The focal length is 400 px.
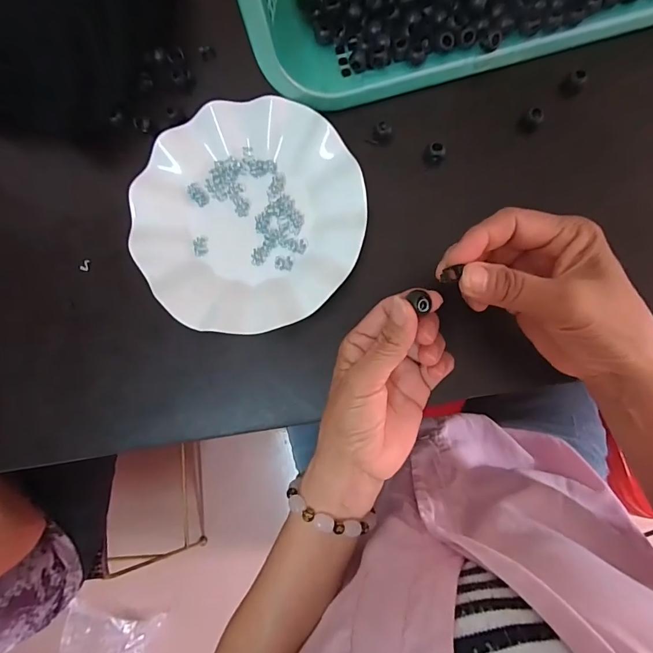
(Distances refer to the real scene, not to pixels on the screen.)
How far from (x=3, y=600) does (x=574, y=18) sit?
35.22 inches

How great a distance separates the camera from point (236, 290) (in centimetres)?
32.4

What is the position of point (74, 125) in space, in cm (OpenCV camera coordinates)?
(-21.9, -17.5, 34.9)

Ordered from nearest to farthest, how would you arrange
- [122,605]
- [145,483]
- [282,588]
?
1. [282,588]
2. [145,483]
3. [122,605]

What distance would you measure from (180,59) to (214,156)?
9.9 centimetres

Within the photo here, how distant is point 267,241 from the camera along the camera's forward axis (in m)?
0.329

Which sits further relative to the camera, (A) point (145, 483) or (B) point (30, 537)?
(A) point (145, 483)

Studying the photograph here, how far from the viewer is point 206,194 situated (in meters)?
0.336

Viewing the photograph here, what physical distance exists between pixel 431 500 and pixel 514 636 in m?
0.115

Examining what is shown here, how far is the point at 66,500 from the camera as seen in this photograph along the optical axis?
66.3cm

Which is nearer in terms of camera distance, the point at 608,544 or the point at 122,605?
the point at 608,544

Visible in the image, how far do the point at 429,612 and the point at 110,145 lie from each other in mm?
414

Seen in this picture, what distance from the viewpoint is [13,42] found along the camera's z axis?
0.324m

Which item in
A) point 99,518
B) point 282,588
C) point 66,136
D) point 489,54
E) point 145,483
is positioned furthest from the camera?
point 145,483

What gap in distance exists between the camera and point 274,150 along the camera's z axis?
333mm

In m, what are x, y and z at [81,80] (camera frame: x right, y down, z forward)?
(-0.204, -0.205, 0.335)

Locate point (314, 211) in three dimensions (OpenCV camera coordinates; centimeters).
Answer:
(-1.0, -9.5, 33.0)

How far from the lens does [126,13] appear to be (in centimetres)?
33.2

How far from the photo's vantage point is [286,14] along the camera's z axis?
13.12 inches

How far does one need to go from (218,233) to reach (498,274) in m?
0.223

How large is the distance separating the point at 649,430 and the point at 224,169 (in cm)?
35.3

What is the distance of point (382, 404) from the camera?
245 millimetres

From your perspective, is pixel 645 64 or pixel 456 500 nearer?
pixel 456 500
